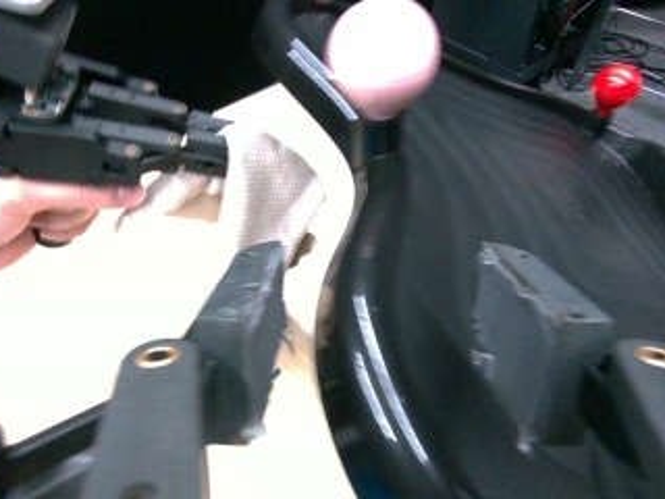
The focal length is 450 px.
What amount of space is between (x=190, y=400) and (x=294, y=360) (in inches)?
11.40

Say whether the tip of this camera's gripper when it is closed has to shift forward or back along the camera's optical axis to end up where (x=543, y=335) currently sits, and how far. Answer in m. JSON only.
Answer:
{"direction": "back", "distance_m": 0.039}

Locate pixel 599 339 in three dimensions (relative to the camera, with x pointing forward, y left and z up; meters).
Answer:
(0.071, -0.043, -0.014)

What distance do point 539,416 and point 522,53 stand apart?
1682mm

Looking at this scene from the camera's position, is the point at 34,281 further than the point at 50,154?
Yes

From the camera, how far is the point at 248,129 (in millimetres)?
245

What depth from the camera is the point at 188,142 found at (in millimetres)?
236

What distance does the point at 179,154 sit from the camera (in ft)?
0.768

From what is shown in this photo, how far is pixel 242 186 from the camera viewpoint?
24.3 cm

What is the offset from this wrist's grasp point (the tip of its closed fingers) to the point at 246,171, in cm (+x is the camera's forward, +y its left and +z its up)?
(13.0, 5.7, 4.8)

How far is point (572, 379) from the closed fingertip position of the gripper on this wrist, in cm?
5.1

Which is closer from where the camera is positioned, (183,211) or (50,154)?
(50,154)

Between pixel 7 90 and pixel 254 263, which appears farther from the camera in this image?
pixel 7 90

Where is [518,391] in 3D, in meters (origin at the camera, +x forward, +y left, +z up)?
(0.080, -0.033, -0.026)

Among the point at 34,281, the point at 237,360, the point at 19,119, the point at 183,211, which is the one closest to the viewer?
the point at 237,360

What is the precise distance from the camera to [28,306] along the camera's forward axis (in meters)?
0.376

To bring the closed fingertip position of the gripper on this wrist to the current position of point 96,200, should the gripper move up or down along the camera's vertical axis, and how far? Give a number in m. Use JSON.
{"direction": "up", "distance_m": 0.031}

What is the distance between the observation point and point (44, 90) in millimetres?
216

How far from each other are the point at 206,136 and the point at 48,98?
0.240 feet

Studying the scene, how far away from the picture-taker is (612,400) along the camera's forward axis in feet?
0.211

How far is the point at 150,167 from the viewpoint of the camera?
9.03 inches

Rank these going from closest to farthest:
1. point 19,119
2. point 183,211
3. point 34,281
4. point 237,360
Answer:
point 237,360 < point 19,119 < point 183,211 < point 34,281

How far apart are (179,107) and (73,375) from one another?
0.728 feet

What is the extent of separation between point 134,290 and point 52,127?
0.201 metres

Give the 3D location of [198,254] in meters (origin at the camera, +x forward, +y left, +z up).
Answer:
(0.409, 0.120, -0.005)

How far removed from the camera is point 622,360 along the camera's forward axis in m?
0.064

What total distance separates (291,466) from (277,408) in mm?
40
